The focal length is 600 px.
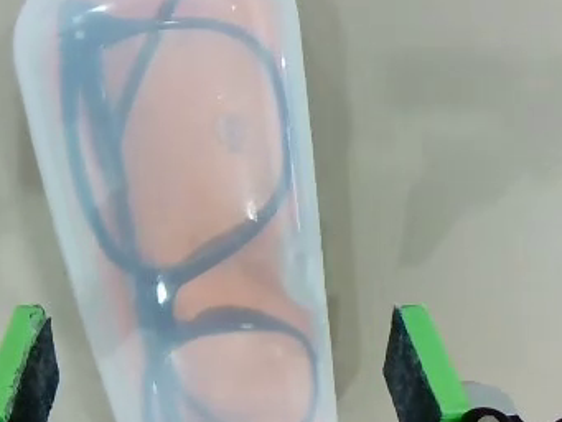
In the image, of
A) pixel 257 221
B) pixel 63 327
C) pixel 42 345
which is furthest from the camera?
pixel 63 327

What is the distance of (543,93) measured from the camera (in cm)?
15.8

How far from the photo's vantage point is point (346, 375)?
0.620 feet

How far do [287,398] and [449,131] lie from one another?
0.288ft

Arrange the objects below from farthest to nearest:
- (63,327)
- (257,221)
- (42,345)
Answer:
(63,327) → (257,221) → (42,345)

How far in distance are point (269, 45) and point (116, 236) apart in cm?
5.9

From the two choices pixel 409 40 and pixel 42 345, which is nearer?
pixel 42 345

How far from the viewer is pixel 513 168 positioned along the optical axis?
0.17 meters

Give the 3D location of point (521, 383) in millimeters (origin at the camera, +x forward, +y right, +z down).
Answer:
(203, 89, 64)

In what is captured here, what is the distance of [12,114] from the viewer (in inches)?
5.64

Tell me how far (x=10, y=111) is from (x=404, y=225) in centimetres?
11.3

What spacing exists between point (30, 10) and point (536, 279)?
0.555 feet

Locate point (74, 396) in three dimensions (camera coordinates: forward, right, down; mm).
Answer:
(181, -67, 61)

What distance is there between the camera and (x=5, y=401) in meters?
0.10

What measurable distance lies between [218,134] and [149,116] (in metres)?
0.02

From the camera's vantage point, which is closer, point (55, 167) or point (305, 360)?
point (55, 167)

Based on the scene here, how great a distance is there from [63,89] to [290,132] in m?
0.06

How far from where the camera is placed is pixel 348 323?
0.18m

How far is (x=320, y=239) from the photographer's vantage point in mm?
168

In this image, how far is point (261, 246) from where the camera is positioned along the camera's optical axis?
14.9 cm

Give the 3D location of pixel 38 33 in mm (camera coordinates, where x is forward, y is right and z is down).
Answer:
(124, -55, -40)

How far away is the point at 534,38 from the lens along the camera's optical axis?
0.15 metres
